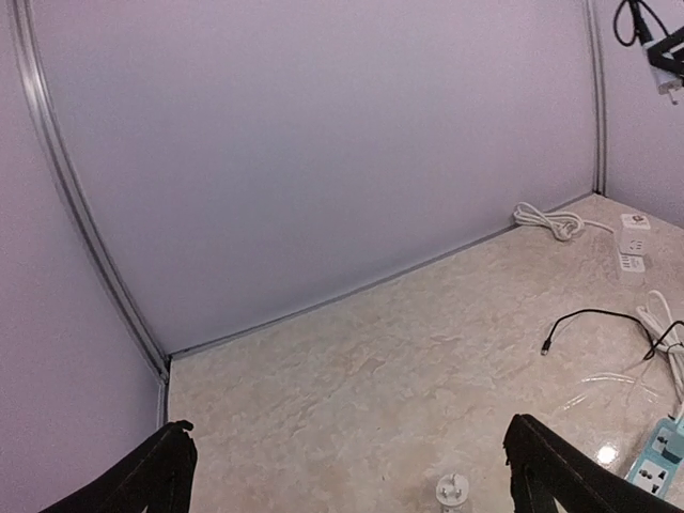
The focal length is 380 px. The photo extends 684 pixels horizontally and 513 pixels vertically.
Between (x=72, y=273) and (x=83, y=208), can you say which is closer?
(x=72, y=273)

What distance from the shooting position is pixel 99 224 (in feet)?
1.778

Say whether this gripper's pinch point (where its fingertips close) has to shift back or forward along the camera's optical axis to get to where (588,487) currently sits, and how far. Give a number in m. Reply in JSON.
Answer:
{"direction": "back", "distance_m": 0.041}

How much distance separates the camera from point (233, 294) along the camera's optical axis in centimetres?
67.5

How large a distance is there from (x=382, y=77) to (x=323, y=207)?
0.257m

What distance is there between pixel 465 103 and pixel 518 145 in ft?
0.604

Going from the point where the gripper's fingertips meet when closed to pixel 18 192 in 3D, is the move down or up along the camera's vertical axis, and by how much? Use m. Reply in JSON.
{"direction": "up", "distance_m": 0.134}

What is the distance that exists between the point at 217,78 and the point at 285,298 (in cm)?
41.6

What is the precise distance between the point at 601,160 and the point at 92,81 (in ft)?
3.922

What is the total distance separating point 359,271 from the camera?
75.0cm

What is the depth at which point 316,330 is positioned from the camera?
0.646 meters

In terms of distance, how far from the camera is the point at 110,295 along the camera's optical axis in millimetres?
567

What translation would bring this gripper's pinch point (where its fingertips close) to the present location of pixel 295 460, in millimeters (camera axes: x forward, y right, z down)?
(328, -61, 202)

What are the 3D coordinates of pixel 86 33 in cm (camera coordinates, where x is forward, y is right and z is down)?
(41.8, -39.9, -34.7)

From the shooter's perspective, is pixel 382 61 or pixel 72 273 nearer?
pixel 72 273

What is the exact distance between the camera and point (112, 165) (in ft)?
1.693

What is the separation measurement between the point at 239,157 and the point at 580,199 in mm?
842

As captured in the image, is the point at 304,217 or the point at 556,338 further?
the point at 304,217

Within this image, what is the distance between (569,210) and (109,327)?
102.0cm

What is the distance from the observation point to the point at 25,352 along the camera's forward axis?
293 mm

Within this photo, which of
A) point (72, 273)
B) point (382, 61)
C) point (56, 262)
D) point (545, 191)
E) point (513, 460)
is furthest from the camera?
point (545, 191)

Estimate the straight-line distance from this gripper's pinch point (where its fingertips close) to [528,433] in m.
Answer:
0.048

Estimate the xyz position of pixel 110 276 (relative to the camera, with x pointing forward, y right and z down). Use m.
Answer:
(0.560, -0.396, 0.033)

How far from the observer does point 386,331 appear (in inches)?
23.76

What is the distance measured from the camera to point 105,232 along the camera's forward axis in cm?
55.0

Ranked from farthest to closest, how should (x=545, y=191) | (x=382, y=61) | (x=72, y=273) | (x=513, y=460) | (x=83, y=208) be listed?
(x=545, y=191) > (x=382, y=61) > (x=83, y=208) > (x=72, y=273) > (x=513, y=460)

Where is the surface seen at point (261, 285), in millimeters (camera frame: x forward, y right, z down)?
(689, -152, 53)
